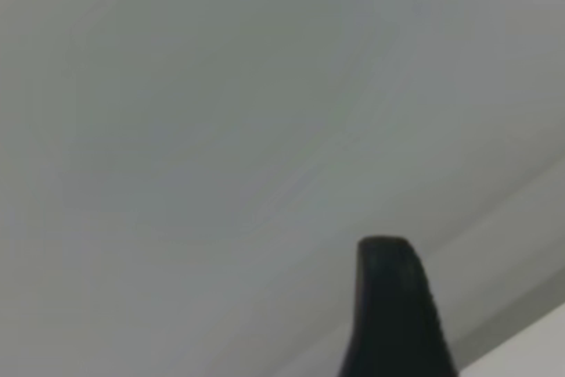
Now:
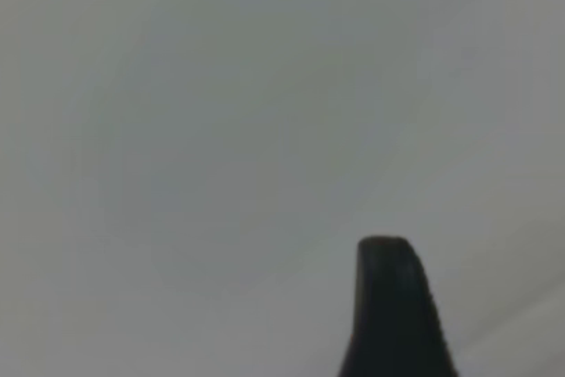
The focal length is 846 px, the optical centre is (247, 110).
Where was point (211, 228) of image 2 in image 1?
[100, 175]
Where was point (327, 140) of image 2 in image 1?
[222, 66]
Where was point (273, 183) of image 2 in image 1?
[166, 120]
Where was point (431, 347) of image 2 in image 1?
on the gripper
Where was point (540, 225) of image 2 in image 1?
[474, 140]
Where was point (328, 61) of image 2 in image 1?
out of view
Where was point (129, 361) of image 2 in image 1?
[29, 327]
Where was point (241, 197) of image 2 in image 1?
[131, 138]
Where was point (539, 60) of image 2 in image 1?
out of view
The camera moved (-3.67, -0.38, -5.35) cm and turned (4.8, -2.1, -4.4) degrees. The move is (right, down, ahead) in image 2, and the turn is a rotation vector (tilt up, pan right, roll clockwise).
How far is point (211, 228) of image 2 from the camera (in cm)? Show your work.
Match in image 1: (100, 175)
Lens distortion: small
Without the rotation = (100, 175) rotated by (-4.8, 2.1, 4.4) degrees = (123, 236)
Disparity in x = 123 - 211 = -88 px
Pixels from centre = 123 - 247 = -124 px
Depth = (focal length · move right - pixels from centre · move ahead) / disparity = (846 · (-3.67) - (-124) · (-5.35)) / (-88) = (-3104.82 - 663.4) / (-88) = -3768.22 / (-88) = 42.8 cm
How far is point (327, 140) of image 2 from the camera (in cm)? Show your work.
Match in image 1: (222, 66)
Lens distortion: small
Without the rotation = (222, 66) rotated by (-4.8, 2.1, 4.4) degrees = (254, 136)
Disparity in x = 254 - 327 = -73 px
Pixels from centre = 254 - 247 = 7 px
Depth = (focal length · move right - pixels from centre · move ahead) / disparity = (846 · (-3.67) - 7 · (-5.35)) / (-73) = (-3104.82 - (-37.45)) / (-73) = -3067.37 / (-73) = 42.0 cm
